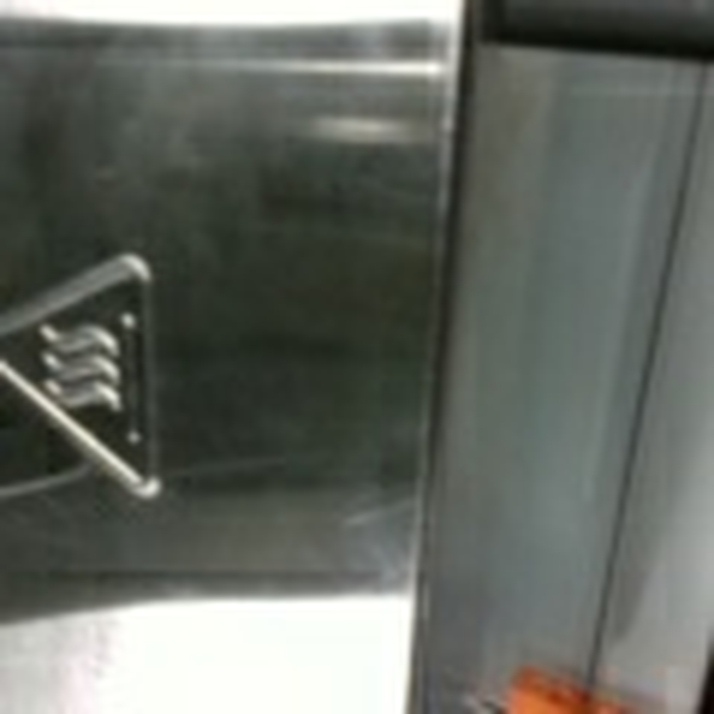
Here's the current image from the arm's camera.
How far is the spot at (80, 443) from where the picture was taken? Report lengths in m. Number only. 0.131
Of the two, the spot at (74, 431) and the spot at (288, 74), which one is farther back? spot at (74, 431)
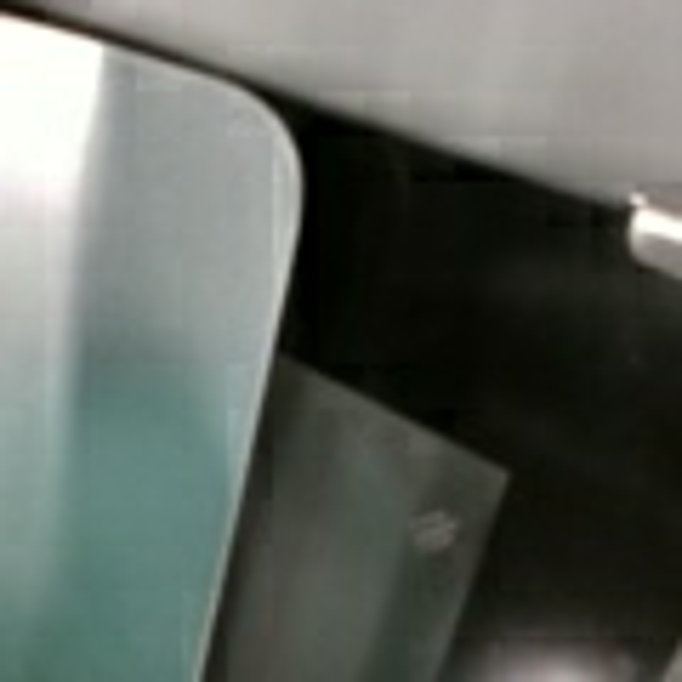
How far is the spot at (525, 542) from where the picture was taken? Report lengths in m. Number only. 0.074
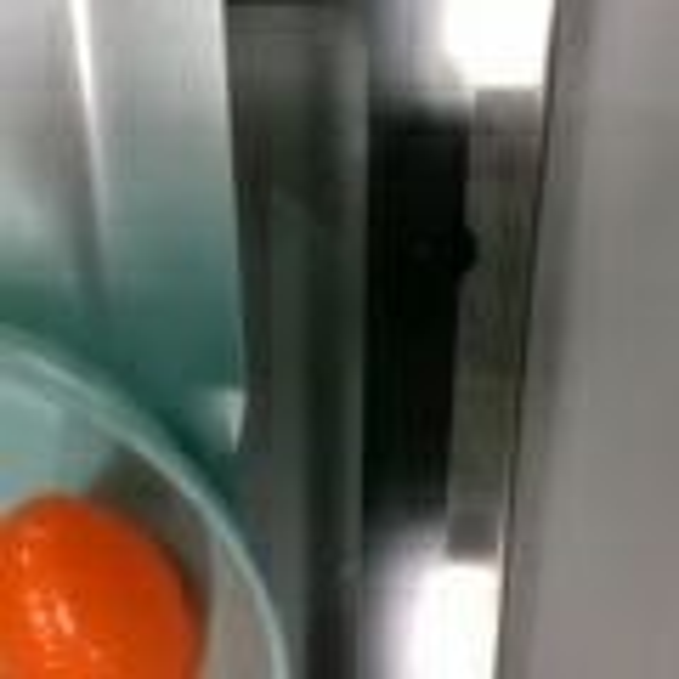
How far is the spot at (42, 393) from where the picture was taken? Report lengths in m. Number only. 0.157
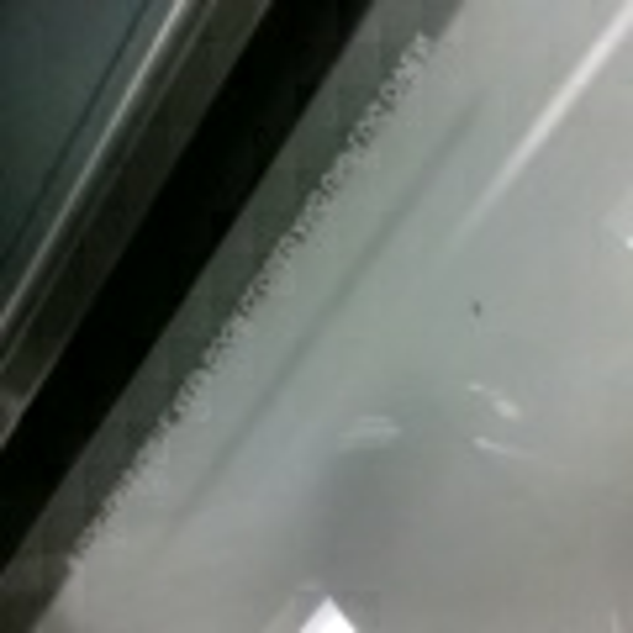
How far is the spot at (308, 582) from where the picture was taken? Report lengths in m. Number only. 0.185
